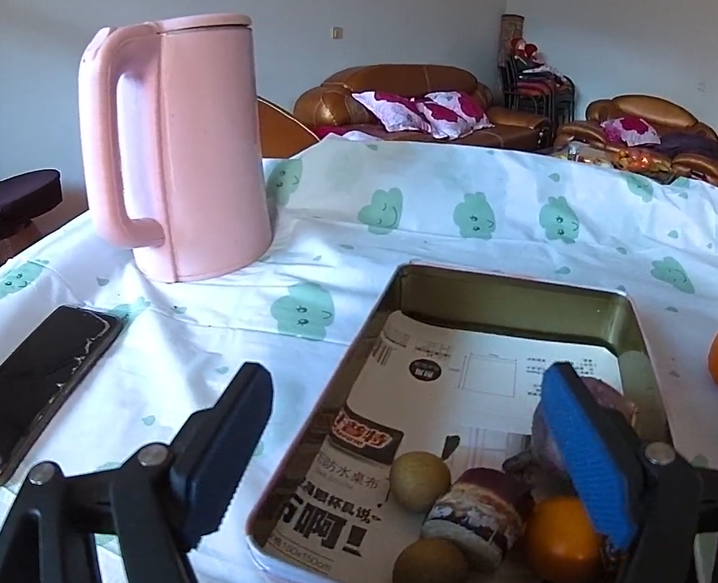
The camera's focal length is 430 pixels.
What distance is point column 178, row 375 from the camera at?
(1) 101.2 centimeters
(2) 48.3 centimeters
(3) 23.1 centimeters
(3) 23.1 centimeters

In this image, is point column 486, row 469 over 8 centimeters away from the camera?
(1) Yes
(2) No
(1) Yes

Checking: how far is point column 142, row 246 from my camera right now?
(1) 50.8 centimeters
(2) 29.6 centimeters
(2) 29.6 centimeters

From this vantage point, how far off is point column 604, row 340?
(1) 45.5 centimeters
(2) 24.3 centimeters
(2) 24.3 centimeters

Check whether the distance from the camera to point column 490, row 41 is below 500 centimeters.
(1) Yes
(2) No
(1) Yes

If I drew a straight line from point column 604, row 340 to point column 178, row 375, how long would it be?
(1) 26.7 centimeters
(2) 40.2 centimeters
(1) 26.7 centimeters

